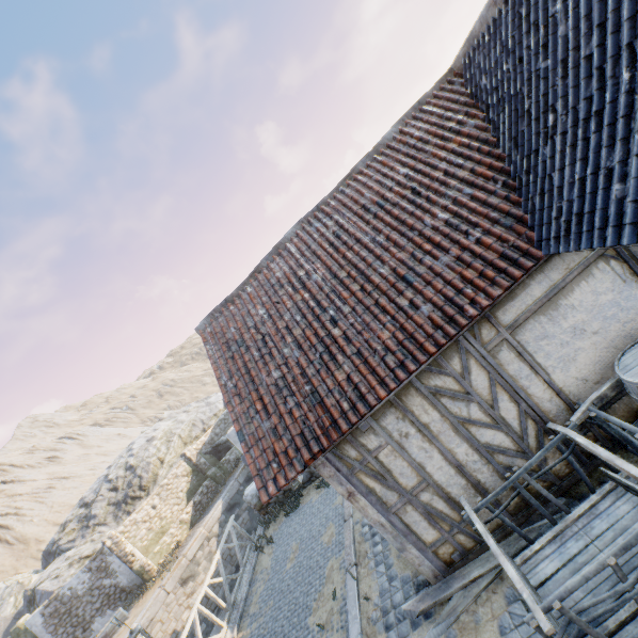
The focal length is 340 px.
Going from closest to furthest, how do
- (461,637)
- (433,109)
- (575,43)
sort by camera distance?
(575,43) < (461,637) < (433,109)

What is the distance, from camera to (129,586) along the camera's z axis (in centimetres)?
1735

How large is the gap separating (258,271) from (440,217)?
13.0 feet

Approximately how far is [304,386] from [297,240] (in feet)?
11.0

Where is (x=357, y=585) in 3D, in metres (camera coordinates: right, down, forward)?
(0.76, 5.24, 6.65)

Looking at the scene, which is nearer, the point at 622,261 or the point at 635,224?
the point at 635,224

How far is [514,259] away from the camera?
4678 millimetres

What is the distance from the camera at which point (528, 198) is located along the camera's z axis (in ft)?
15.9

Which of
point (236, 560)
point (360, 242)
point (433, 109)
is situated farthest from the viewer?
point (236, 560)

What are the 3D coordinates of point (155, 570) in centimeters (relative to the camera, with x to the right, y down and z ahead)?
(-828, 1269, 1701)

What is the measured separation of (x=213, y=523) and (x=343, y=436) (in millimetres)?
16764

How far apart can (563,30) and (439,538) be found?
6.88m

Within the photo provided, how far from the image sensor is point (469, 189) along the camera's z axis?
18.3ft

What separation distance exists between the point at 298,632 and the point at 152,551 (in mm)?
14886

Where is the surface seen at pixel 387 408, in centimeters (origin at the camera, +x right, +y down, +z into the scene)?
(102, 133, 506)

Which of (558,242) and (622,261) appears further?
(622,261)

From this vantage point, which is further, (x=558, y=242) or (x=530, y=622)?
(x=558, y=242)

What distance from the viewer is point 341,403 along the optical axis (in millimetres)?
5134

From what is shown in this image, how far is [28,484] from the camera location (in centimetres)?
5390

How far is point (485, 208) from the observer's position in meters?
5.32

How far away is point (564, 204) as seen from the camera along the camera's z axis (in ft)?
13.2

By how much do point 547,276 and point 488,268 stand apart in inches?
30.5

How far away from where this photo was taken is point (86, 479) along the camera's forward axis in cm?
5493
